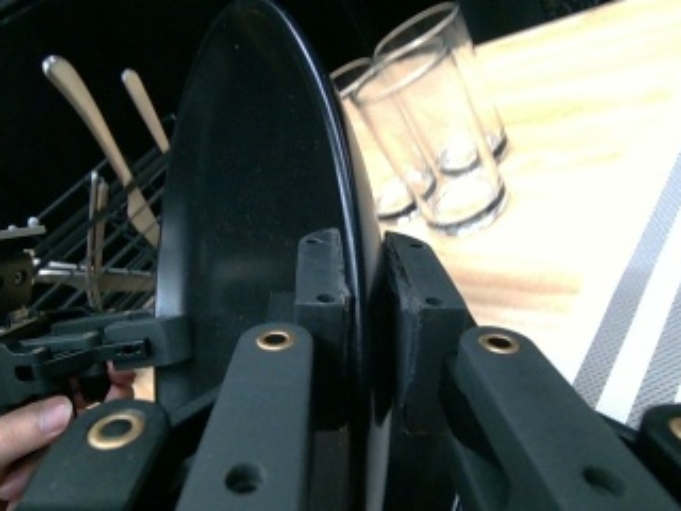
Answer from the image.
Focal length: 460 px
In this picture, how far from the camera is the spot at pixel column 39, row 424, in centimeters? 21.5cm.
the depth at the spot at pixel column 47, row 194, in centimeters? 102.7cm.
Does the spot at pixel column 607, row 392 fall at a range of less than 15cm from the camera? No.
